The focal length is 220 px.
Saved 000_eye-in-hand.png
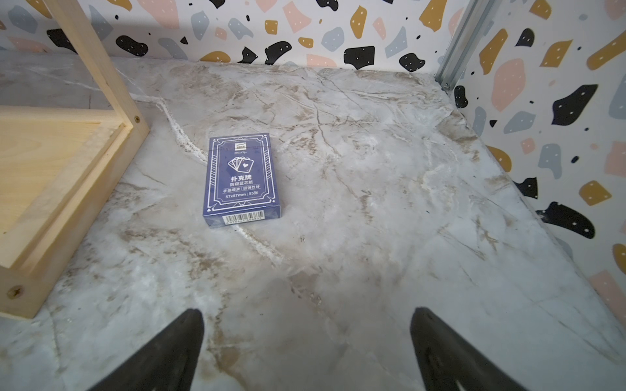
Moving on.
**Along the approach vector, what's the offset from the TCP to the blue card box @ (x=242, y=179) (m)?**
0.111 metres

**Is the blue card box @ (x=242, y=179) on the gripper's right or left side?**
Left

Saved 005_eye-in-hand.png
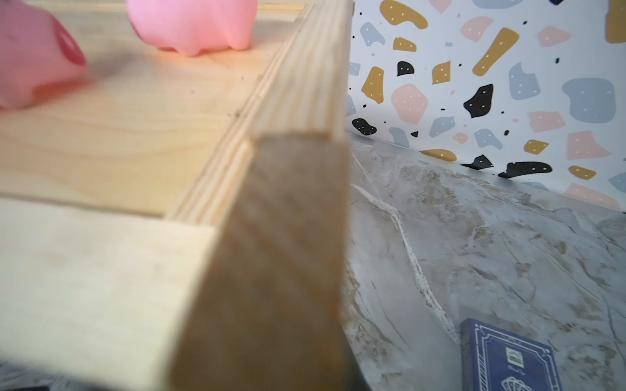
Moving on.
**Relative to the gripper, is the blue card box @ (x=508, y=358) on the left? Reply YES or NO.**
NO

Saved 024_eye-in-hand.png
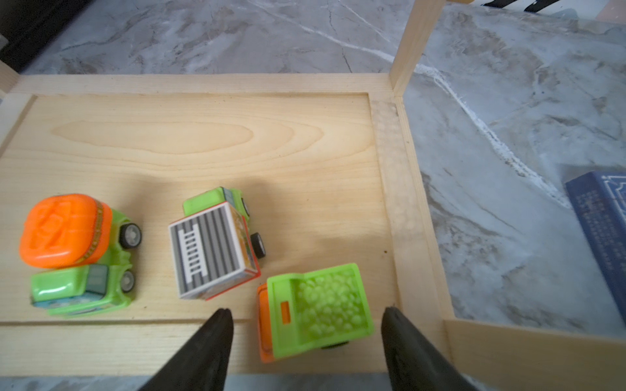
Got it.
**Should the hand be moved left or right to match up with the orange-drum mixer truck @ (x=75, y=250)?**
Left

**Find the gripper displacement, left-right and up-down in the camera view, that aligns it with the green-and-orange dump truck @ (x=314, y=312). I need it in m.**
Right by 0.002 metres / up by 0.004 metres

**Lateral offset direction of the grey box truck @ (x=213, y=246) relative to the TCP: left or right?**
Left

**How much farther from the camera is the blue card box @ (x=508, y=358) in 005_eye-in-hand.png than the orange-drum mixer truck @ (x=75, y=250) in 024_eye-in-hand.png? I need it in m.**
0.084 metres

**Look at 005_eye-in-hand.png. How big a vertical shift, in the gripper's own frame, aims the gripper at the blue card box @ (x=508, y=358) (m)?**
Down by 0.099 metres

